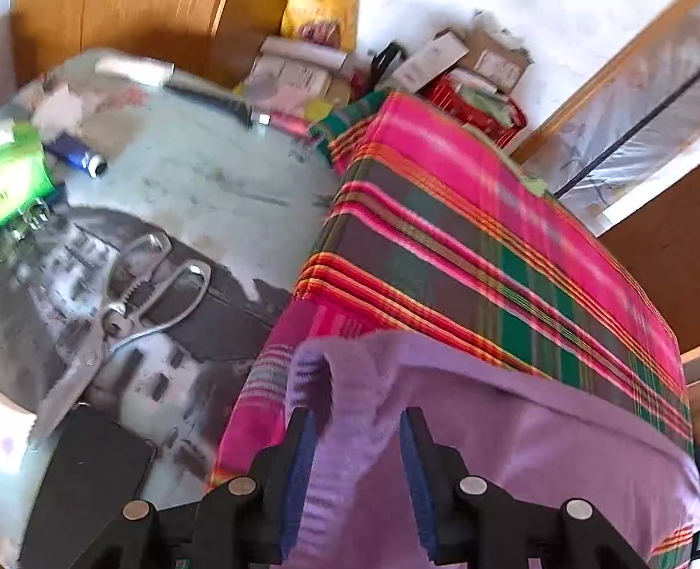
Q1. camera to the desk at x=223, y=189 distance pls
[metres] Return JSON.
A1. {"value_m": 0.362}

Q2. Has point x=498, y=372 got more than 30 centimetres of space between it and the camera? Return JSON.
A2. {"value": false}

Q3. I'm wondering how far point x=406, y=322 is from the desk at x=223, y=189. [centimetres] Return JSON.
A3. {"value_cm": 25.9}

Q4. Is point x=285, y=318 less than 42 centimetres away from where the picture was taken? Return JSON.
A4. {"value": true}

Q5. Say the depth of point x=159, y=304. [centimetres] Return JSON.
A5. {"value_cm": 27.5}

